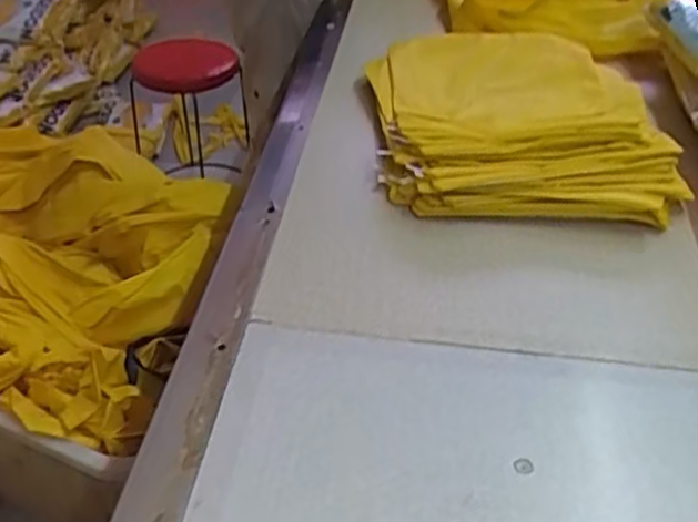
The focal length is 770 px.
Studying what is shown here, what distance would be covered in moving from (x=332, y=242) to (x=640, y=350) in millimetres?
297

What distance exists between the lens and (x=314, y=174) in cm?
84.3

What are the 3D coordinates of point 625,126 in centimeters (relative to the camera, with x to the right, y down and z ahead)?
(30.0, -14.6, 85.1)

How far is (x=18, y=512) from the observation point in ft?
4.436

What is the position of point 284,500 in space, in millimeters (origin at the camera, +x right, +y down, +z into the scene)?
(-45, 168, 543)

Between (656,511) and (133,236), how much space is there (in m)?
1.034

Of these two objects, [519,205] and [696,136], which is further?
[696,136]

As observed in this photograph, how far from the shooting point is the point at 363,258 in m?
0.745

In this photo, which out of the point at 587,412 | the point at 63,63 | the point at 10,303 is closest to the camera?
the point at 587,412

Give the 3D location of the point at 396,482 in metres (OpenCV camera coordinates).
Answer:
(0.034, 0.159, 0.556)

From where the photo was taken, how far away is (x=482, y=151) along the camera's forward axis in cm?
82.6

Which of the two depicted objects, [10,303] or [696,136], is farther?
[10,303]

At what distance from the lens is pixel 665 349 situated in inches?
26.34

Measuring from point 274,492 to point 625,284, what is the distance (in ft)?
1.271

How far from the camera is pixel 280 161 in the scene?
881 millimetres

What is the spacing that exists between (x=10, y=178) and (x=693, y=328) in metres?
1.205

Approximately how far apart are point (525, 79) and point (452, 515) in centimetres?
65.7

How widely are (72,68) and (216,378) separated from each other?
1.914 meters

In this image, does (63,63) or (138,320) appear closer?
(138,320)

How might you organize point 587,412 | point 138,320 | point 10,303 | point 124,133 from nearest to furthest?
point 587,412, point 138,320, point 10,303, point 124,133

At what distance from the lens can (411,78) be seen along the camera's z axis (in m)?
0.971

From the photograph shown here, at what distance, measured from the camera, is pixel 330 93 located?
1003mm

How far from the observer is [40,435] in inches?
41.36
